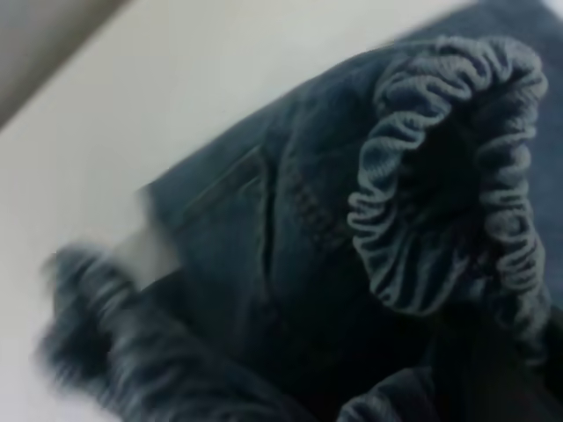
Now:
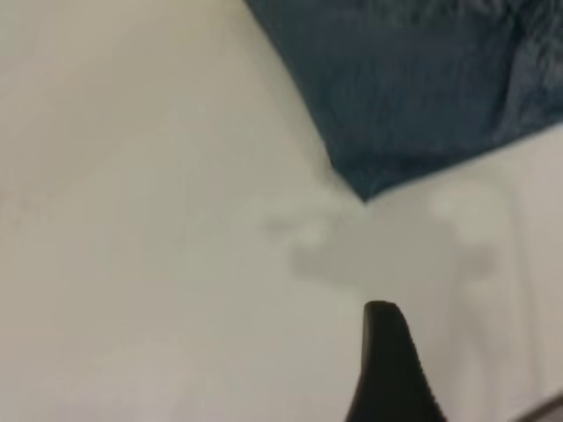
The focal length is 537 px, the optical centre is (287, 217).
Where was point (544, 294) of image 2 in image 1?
out of view
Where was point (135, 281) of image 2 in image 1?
out of view
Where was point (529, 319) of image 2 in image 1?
out of view
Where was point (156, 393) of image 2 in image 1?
out of view
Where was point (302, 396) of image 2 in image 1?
out of view
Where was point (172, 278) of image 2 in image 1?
out of view
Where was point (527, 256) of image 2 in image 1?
out of view
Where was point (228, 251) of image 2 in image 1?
out of view
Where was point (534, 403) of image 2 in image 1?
out of view
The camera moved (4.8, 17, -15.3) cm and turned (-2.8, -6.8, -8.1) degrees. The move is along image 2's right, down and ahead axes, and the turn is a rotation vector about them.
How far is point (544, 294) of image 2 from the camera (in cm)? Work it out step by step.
Match in image 1: out of view, so can't triangulate
Estimated depth ≈ 42.2 cm
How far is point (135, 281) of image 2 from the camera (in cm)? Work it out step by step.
Match in image 1: out of view, so can't triangulate
Estimated depth ≈ 43.1 cm
